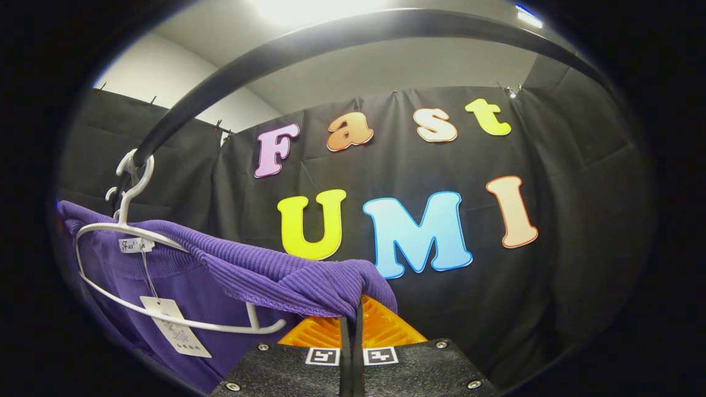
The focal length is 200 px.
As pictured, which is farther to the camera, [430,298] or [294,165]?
[294,165]

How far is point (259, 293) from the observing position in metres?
0.093

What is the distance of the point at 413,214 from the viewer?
2.199 feet

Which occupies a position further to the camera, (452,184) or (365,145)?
(365,145)

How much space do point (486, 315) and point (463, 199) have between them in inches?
19.67

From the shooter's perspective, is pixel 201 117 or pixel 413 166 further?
pixel 201 117

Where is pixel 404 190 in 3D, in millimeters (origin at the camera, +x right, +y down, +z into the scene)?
(190, -33, 715)

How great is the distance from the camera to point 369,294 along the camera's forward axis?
129mm

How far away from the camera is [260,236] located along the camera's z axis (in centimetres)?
84.0

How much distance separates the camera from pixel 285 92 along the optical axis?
6.864ft

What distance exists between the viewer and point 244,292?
92 millimetres

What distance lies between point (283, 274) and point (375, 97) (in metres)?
1.081

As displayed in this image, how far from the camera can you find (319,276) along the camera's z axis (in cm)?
10.8

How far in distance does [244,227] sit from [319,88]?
84.91 inches

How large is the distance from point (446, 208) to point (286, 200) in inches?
26.62

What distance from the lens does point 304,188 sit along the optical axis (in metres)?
0.870

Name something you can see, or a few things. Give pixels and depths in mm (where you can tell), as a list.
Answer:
- purple sweater [245, 273]: 96 mm
- white hanger [140, 298]

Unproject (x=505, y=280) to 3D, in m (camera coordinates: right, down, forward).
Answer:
(0.545, 0.322, 0.490)
